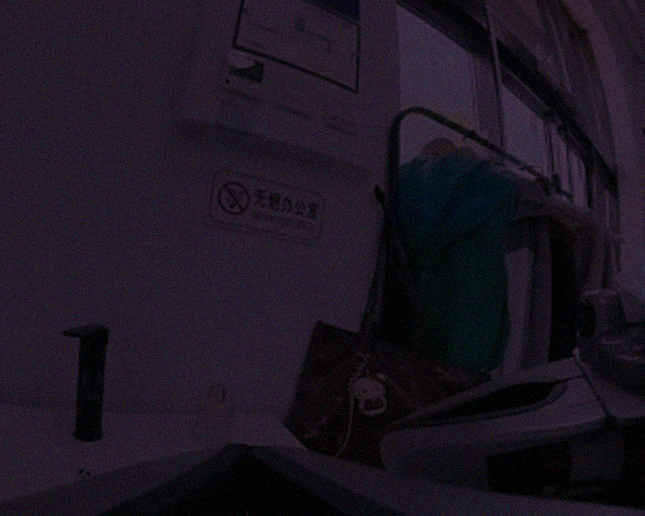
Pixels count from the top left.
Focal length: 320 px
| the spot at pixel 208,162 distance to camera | 569 millimeters. |
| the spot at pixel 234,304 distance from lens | 579 millimeters. |
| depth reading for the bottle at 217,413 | 441 millimeters. |
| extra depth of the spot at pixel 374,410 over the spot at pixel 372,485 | 497 millimeters. |
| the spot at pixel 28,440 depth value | 278 millimeters. |
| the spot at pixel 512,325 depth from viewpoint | 621 millimeters. |
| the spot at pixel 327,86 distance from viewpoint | 667 millimeters. |
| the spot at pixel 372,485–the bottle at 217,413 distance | 447 millimeters. |
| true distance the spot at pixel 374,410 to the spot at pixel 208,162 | 561 millimeters. |
